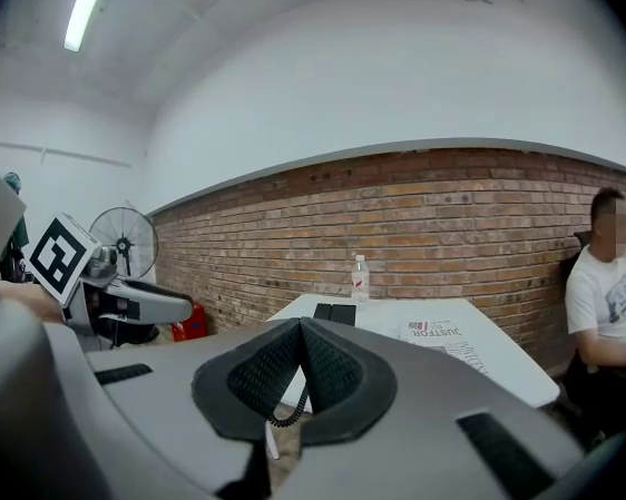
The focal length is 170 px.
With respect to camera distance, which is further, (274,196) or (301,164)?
(274,196)

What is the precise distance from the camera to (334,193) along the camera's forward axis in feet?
2.704

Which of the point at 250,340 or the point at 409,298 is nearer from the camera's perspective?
the point at 250,340

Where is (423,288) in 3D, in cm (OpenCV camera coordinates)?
(50.7, 18.4, 70.2)

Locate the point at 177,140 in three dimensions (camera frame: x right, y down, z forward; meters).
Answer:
(-1.317, -1.055, 1.151)

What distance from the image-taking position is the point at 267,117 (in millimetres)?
766

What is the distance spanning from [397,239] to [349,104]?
670 mm

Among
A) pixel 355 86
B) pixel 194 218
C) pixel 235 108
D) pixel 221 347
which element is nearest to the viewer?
pixel 221 347

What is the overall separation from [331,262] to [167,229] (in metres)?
1.911

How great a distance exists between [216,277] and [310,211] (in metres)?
0.923

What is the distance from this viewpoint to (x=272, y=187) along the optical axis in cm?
95.9

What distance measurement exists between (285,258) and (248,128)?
0.822 m

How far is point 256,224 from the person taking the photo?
1.021m

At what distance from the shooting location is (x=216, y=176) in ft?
3.109

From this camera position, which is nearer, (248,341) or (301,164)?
(248,341)

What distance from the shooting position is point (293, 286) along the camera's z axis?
3.111 ft

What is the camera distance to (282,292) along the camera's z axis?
981 mm

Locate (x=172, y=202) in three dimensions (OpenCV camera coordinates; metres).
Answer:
(-1.284, -0.420, 1.204)

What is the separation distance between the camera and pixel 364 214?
2.559 ft

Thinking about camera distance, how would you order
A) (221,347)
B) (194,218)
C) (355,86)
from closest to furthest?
(221,347), (355,86), (194,218)

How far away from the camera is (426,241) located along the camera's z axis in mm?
687

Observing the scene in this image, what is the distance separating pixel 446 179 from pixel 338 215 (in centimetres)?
54.3

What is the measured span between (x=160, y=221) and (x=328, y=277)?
2166 mm
